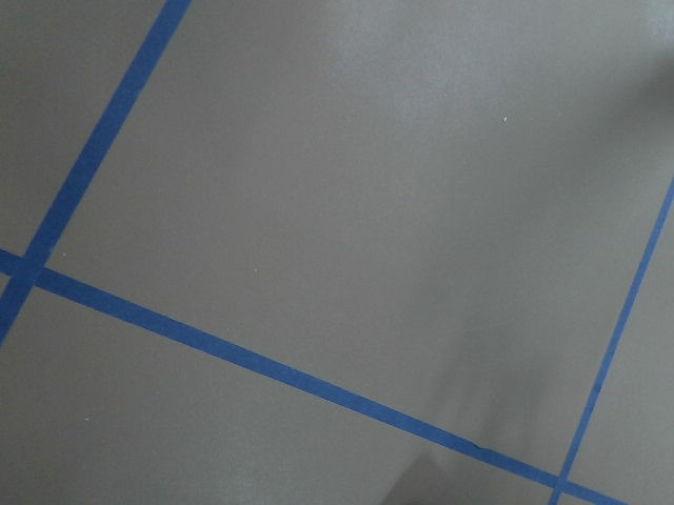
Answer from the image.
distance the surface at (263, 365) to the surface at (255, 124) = 0.137m.
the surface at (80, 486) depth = 0.249m.
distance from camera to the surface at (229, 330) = 0.273m.
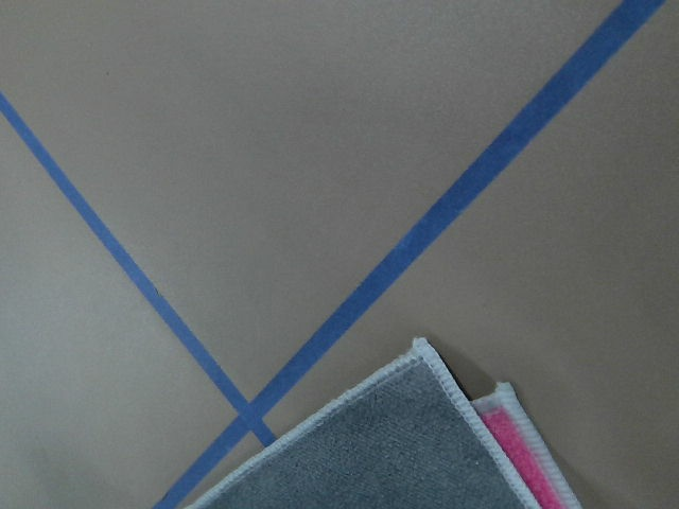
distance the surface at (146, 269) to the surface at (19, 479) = 0.230m.
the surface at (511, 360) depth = 0.189m.
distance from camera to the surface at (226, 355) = 0.256m.
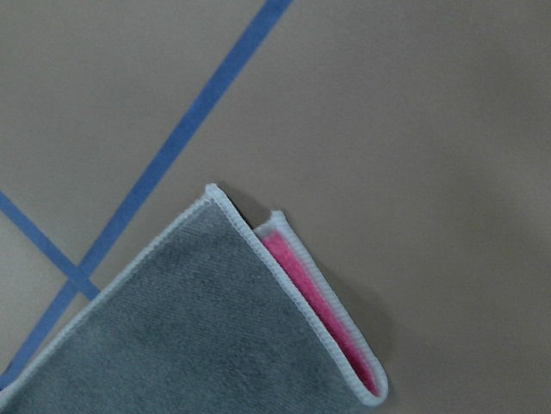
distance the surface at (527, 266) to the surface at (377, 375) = 0.084m.
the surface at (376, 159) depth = 0.178m.
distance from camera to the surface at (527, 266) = 0.169m.
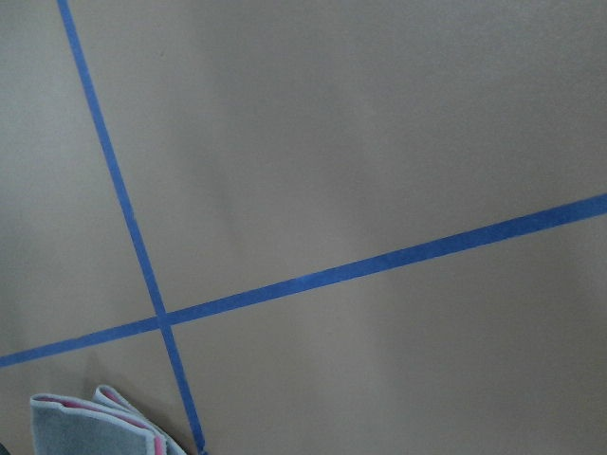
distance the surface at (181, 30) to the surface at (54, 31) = 0.125m.
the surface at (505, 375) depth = 0.253m.
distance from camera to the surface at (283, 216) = 0.295m.
